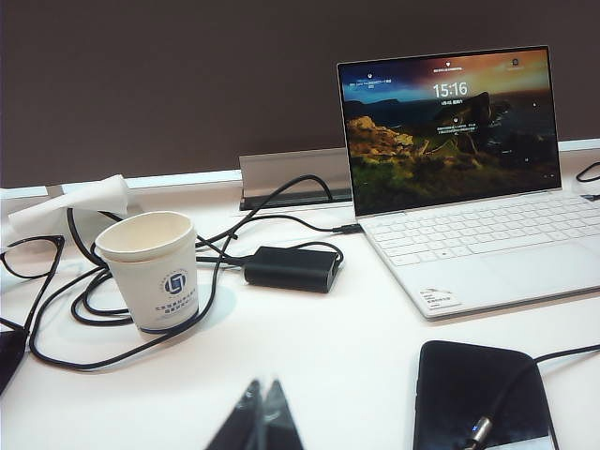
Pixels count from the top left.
1. In the wrist view, how should the gripper be shifted to sit in line with the charger plug (mm)? Format: JSON Positive means right and down.
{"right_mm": 110, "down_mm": 148}
2. Align with the paper cup: left or right? Format: JSON
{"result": "left"}
3. you're the gripper. is the phone less than 100 mm from your fingertips? Format: JSON
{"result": false}
4. How far are the gripper fingertips from the matte black box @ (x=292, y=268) (mm)? Format: JSON
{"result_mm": 330}
